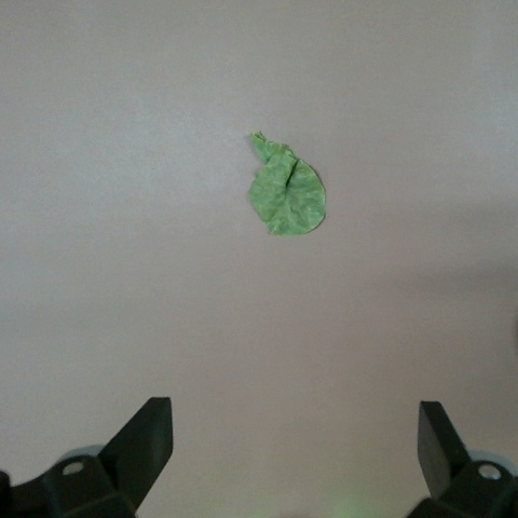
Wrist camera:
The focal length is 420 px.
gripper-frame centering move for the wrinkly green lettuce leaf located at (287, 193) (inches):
1.5 to the left, 4.8 up
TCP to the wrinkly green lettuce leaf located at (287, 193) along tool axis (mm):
429
